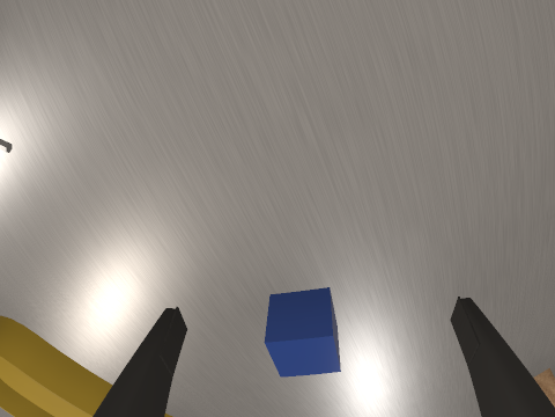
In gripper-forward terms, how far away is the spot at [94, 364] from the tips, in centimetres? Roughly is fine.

1 centimetre

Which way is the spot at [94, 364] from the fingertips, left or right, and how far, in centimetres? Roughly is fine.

14 centimetres left

